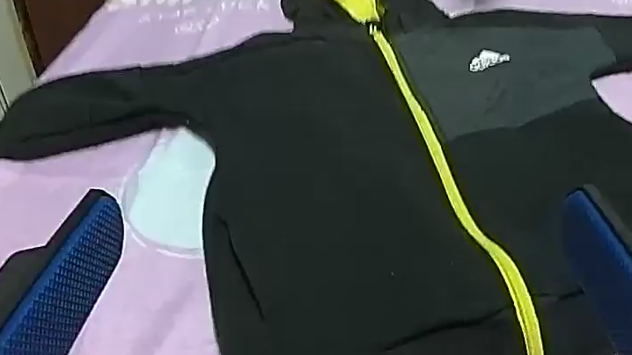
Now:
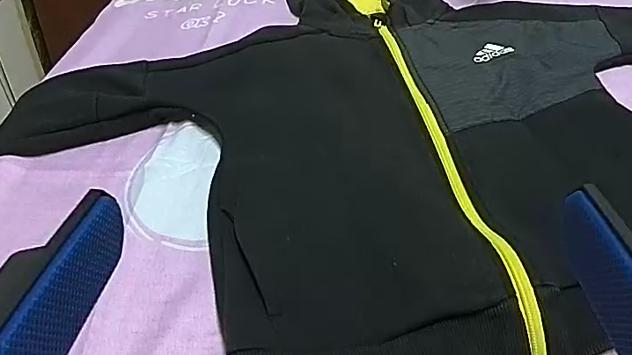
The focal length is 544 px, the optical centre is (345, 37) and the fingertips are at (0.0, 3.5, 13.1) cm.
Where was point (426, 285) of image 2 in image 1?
[423, 294]
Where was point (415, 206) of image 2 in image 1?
[411, 215]
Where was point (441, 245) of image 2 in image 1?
[438, 254]
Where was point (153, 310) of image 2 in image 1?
[149, 318]
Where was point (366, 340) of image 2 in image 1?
[364, 349]
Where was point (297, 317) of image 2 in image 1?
[293, 326]
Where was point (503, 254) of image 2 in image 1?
[500, 264]
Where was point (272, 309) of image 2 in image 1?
[269, 318]
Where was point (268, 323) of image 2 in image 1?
[264, 332]
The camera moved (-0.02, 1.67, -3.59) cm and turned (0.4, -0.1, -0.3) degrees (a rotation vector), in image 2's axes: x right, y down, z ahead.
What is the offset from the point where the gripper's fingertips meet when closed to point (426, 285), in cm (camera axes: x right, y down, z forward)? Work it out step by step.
Same point in image 1: (423, 294)
Lens distortion: too large to triangulate
Depth by eye ≈ 29.2 cm
Right of the camera ≈ 4.7 cm
Down from the camera ≈ 14.5 cm
Offset = (right, down, depth) - fingertips = (4.7, 14.5, 29.2) - (0.0, 3.5, 13.1) = (4.7, 11.0, 16.1) cm
If I closed now, would that point be between the fingertips? no
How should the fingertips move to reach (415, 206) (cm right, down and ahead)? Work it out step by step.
Same point in image 1: (411, 215)
Lens distortion: too large to triangulate
Depth by eye ≈ 36.7 cm
Right of the camera ≈ 4.9 cm
Down from the camera ≈ 11.9 cm
Offset = (right, down, depth) - fingertips = (4.9, 11.9, 36.7) - (0.0, 3.5, 13.1) = (4.9, 8.4, 23.6) cm
If I closed now, would that point be between the fingertips? no
